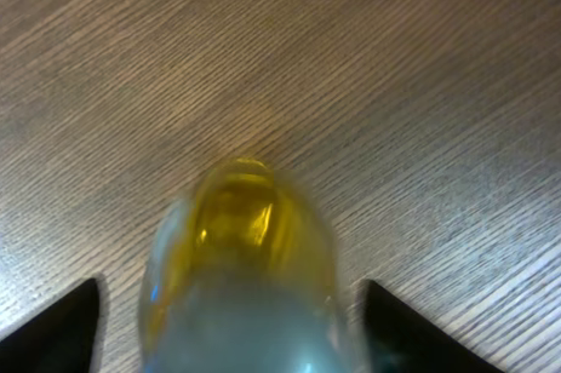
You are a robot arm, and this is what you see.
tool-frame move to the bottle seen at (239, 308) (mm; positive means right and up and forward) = (+4, -87, +81)
